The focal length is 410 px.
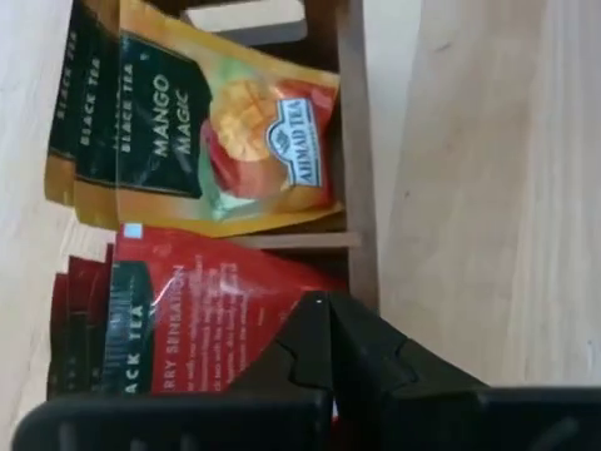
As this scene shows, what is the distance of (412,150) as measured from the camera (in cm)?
16.2

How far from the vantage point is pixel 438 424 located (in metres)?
0.043

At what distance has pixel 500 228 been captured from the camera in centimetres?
15.3

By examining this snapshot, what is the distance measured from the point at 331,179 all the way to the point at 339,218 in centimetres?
1.2

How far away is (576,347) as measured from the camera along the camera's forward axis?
0.144m

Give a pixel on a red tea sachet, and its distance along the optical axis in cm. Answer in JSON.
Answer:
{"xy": [208, 315], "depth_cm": 9.3}

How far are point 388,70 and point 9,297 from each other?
0.192 metres

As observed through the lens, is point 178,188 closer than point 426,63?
Yes

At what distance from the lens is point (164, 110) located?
109mm

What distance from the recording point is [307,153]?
0.121 m

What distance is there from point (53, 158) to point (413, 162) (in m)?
0.124

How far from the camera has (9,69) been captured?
0.633 feet

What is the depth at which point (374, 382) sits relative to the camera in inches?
2.52

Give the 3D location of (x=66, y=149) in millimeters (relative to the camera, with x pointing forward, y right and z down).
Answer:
(94, -56, -18)

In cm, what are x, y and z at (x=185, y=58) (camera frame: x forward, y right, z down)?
(11.6, -3.3, -4.8)

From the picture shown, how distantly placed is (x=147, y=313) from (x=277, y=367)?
0.127ft

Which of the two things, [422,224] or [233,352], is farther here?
[422,224]

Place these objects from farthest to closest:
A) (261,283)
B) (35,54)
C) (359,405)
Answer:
(35,54) → (261,283) → (359,405)
